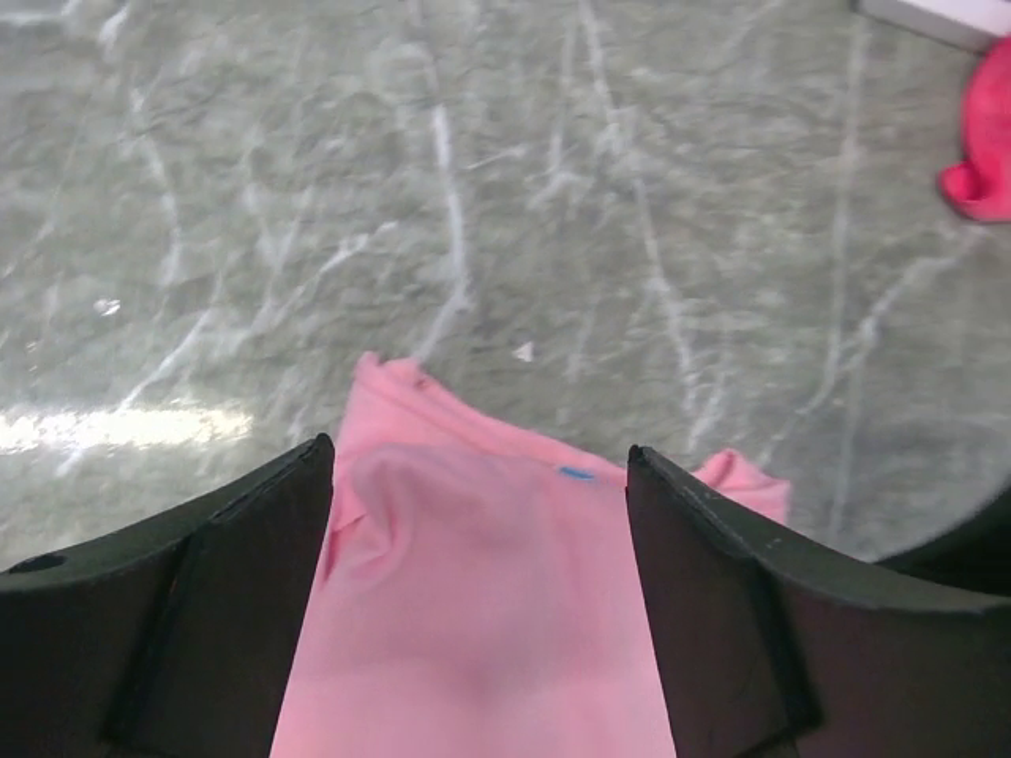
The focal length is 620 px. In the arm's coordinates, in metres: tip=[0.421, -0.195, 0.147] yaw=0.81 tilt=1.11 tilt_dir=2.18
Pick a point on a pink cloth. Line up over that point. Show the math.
Pink cloth: at (476, 627)
Going straight down, the gripper lands at: (389, 472)
Offset right in the picture ≈ 0.040 m
Offset up in the picture ≈ -0.062 m
Picture right, in the arm's axes = (cos(yaw), sin(yaw)) = (cos(0.81), sin(0.81)) = (0.689, 0.724)
Picture up, in the arm's axes = (-sin(yaw), cos(yaw)) = (-0.724, 0.689)
Move = offset right × picture right + offset up × picture up = 0.040 × (0.689, 0.724) + (-0.062) × (-0.724, 0.689) = (0.072, -0.014) m
Goal = tip + move = (0.421, -0.195) + (0.072, -0.014) = (0.493, -0.209) m
Distance to move = √(0.072² + (-0.014)²) = 0.073 m
Lined up to begin with (within 0.02 m)? 0.073 ≥ 0.02, so no
